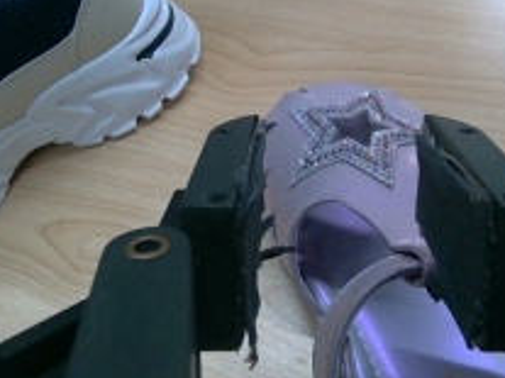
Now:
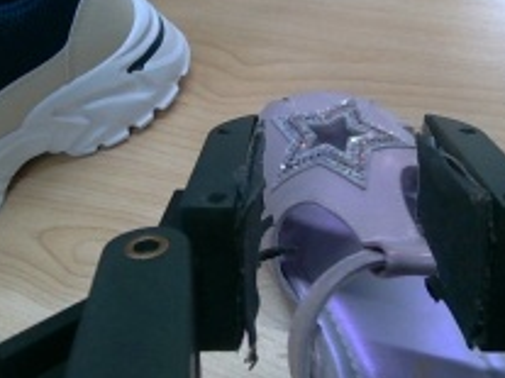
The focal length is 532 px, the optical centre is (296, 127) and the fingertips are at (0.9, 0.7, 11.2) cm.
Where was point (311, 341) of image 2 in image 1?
[340, 354]
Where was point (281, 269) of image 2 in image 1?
[300, 270]
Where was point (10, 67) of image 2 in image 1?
[14, 53]
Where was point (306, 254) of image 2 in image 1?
[324, 255]
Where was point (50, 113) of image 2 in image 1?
[54, 102]
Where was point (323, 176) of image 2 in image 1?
[346, 173]
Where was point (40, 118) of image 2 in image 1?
[44, 107]
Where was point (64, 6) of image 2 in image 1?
out of view
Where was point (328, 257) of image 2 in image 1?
[349, 258]
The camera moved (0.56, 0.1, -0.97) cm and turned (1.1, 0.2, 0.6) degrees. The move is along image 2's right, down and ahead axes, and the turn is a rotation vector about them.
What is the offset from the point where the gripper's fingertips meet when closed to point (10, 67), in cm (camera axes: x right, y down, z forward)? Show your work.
Match in image 1: (14, 53)
Lens distortion: small
Corrected for the turn = (14, 53) rotated by (-1.1, -0.2, -0.6) degrees = (12, 66)
Parallax in x = 12 - 10 = 2 px, too small to triangulate
Estimated depth ≈ 20.7 cm
Right of the camera = (x - centre x) · depth / focal length = (10 - 296) · 20.7 / 532 = -11.1 cm
Down from the camera = (y - centre y) · depth / focal length = (67 - 127) · 20.7 / 532 = -2.3 cm
From the fingertips = (right, down, depth) - fingertips = (-11.1, -2.3, 20.7) - (0.9, 0.7, 11.2) = (-12.0, -3.0, 9.5) cm
Between the fingers? no
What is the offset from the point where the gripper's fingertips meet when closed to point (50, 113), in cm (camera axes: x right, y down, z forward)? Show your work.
Match in image 1: (54, 102)
Lens distortion: small
Corrected for the turn = (54, 102) rotated by (-1.1, -0.2, -0.6) degrees = (52, 115)
Parallax in x = 52 - 50 = 2 px, too small to triangulate
Estimated depth ≈ 23.0 cm
Right of the camera = (x - centre x) · depth / focal length = (50 - 296) · 23.0 / 532 = -10.6 cm
Down from the camera = (y - centre y) · depth / focal length = (113 - 127) · 23.0 / 532 = -0.6 cm
From the fingertips = (right, down, depth) - fingertips = (-10.6, -0.6, 23.0) - (0.9, 0.7, 11.2) = (-11.5, -1.3, 11.8) cm
Between the fingers? no
